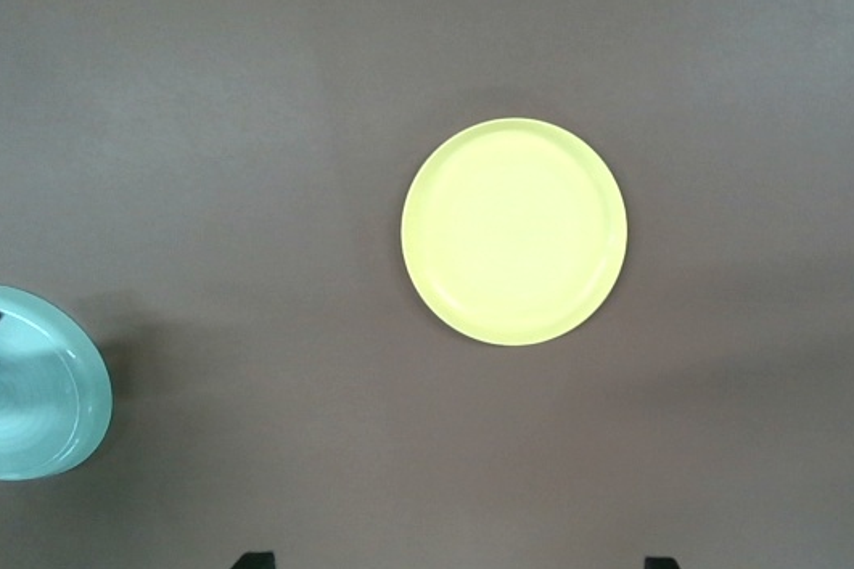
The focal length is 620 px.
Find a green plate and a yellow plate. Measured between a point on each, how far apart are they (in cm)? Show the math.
Green plate: pixel (37, 392), depth ≈ 49.7 cm
Yellow plate: pixel (512, 232), depth ≈ 52.0 cm
Gap across the image ≈ 40.5 cm
Depth gap = 52.0 − 49.7 = 2.3 cm
Straight-line distance = √(gap across the image² + depth gap²) = √(40.5² + 2.3²) = 40.6 cm
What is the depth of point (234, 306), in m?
0.533
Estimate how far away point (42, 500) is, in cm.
57.5
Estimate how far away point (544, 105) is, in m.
0.496
